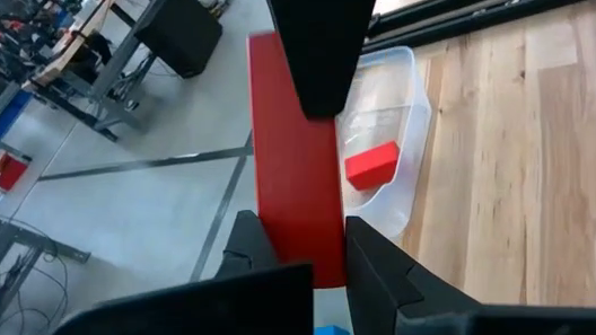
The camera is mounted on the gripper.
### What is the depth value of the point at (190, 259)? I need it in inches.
Around 78.8 in.

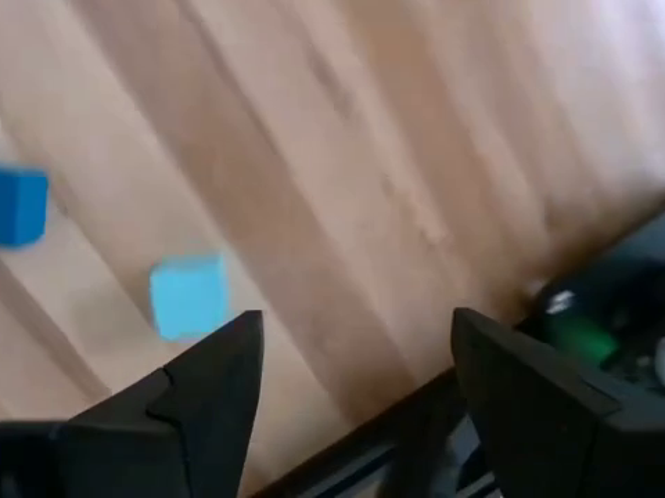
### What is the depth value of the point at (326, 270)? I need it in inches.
Around 8.9 in.

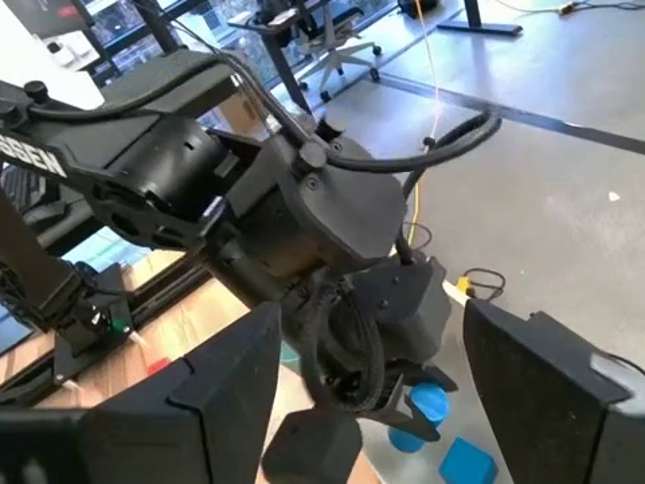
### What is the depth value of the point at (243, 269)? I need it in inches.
Around 9.5 in.

